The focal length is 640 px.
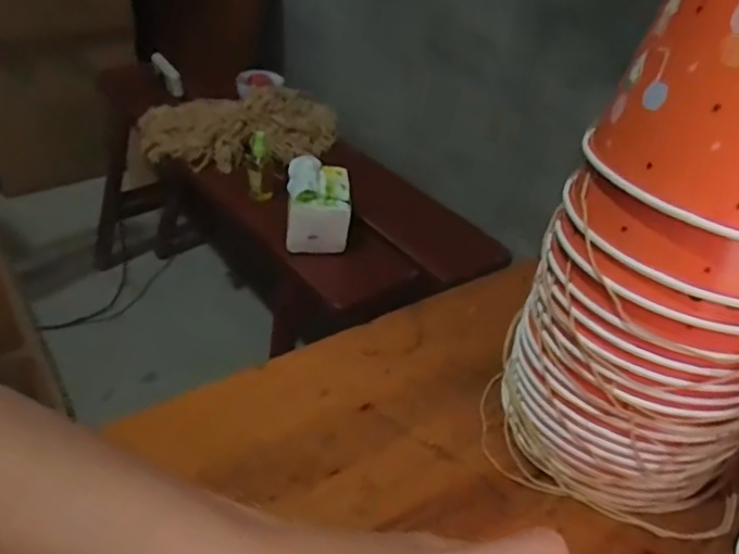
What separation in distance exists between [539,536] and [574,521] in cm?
22.8

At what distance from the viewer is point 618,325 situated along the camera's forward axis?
0.385m

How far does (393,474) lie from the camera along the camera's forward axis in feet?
1.517

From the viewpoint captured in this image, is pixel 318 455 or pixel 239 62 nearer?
pixel 318 455

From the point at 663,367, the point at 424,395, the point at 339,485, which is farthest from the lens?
the point at 424,395

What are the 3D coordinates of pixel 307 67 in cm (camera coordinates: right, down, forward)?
(-15.2, -50.5, 154.7)

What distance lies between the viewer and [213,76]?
5.801 feet

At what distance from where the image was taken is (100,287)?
4.964ft

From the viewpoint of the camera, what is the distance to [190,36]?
67.72 inches

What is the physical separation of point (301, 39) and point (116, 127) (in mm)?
498

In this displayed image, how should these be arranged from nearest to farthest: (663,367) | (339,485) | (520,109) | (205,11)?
(663,367), (339,485), (520,109), (205,11)

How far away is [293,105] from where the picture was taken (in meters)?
1.284

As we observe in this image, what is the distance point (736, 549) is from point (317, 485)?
0.929 feet

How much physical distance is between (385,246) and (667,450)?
2.124 ft

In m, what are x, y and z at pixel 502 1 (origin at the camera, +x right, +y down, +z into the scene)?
(0.219, -0.455, 1.068)

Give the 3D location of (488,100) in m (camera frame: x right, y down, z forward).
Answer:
(0.209, -0.311, 1.136)

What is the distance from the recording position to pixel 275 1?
173.6 centimetres

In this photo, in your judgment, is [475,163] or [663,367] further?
[475,163]

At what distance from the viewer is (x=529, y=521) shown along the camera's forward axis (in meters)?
0.435

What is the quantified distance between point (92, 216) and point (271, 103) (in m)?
0.805

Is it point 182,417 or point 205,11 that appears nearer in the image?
point 182,417

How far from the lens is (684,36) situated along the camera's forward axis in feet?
1.084

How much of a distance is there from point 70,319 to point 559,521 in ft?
4.110
